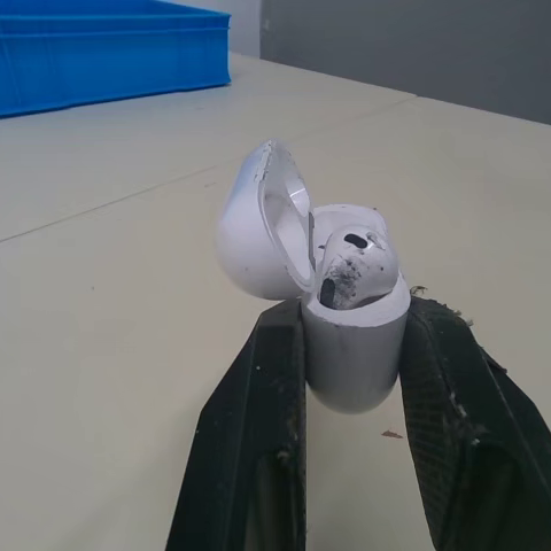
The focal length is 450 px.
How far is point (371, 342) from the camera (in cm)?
7.6
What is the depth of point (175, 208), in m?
0.289
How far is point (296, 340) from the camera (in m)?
0.072
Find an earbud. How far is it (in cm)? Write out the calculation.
Position in the image: (358, 266)
Edge pixels: (358, 225), (358, 307)
Apparent size = 307 − 225 = 82 px
Actual size ≈ 1.5 cm
Distance from the camera = focal length × actual size / apparent size = 450 × 1.5 / 82 = 8.2 cm
